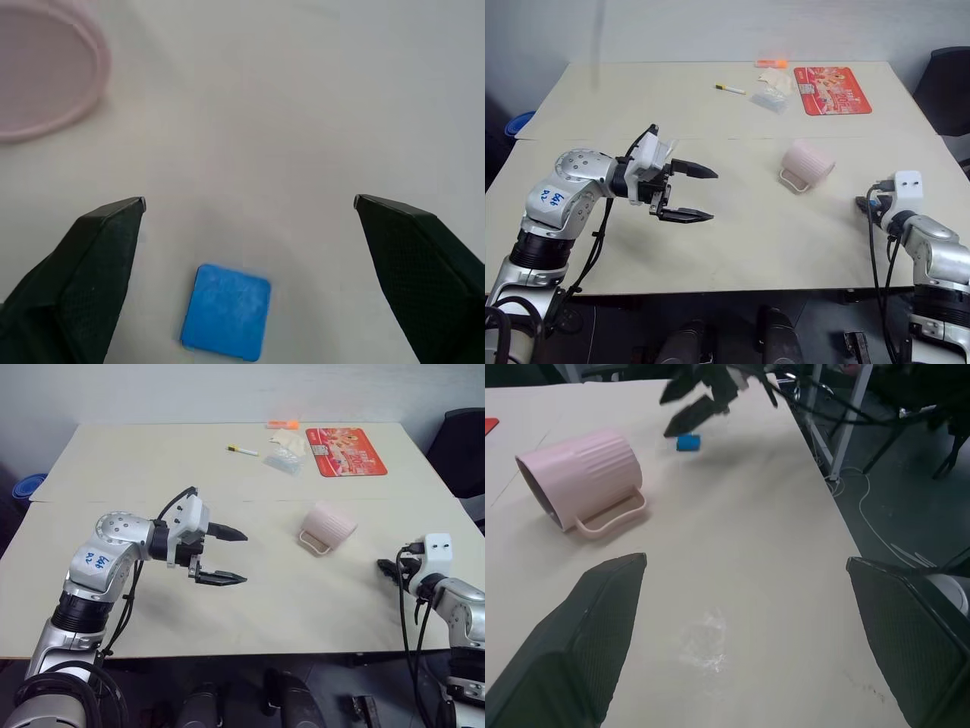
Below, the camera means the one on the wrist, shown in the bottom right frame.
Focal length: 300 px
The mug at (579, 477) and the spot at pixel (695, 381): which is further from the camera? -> The spot at pixel (695, 381).
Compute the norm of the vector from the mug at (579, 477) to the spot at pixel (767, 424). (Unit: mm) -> I get 307 mm.
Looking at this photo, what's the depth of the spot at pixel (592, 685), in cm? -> 6.4 cm from the camera.
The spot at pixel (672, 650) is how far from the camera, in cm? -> 22.2 cm or so.
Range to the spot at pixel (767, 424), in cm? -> Approximately 47.3 cm.
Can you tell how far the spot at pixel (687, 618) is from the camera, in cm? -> It's about 24.0 cm away.
